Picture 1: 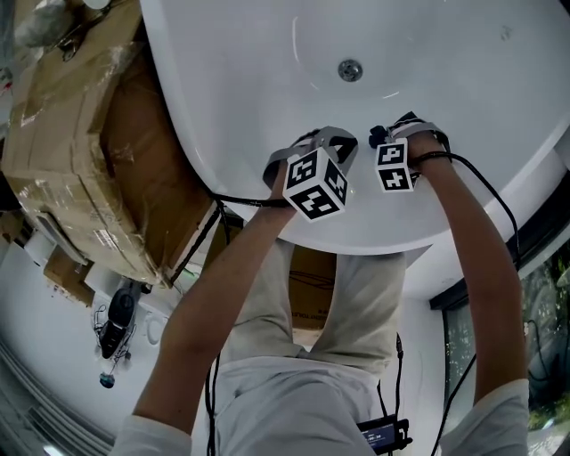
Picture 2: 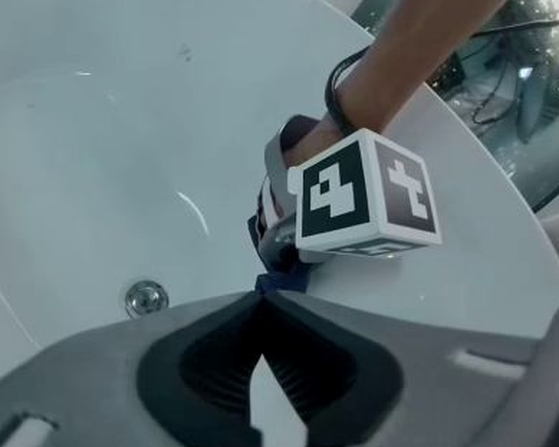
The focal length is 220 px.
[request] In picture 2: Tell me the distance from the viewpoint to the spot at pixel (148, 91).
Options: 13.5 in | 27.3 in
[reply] 13.5 in
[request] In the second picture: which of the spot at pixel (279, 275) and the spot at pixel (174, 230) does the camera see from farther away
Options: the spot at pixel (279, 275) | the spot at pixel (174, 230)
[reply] the spot at pixel (174, 230)
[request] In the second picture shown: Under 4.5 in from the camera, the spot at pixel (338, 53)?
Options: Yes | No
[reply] No
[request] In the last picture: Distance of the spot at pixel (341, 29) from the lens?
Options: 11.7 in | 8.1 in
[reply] 8.1 in
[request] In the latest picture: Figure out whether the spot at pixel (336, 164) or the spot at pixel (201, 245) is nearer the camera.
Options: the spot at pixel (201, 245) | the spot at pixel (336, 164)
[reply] the spot at pixel (336, 164)
